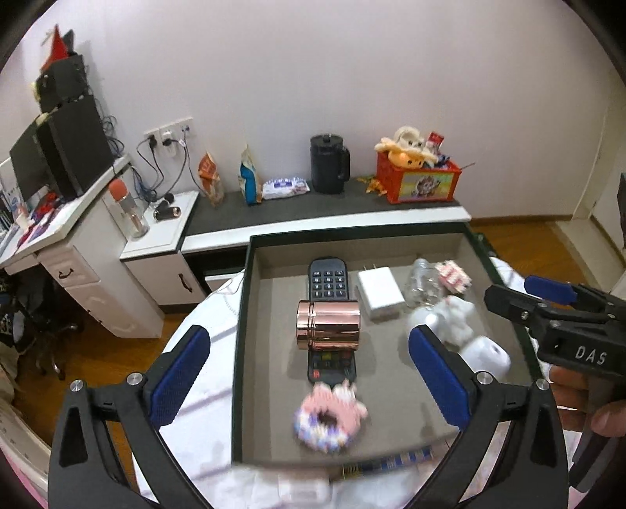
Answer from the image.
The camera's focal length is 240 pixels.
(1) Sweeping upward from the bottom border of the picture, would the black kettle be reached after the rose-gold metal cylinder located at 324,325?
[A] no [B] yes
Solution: B
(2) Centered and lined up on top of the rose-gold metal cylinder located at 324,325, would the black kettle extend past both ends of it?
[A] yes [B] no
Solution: A
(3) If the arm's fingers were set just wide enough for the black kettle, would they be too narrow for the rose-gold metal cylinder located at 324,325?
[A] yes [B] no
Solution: B
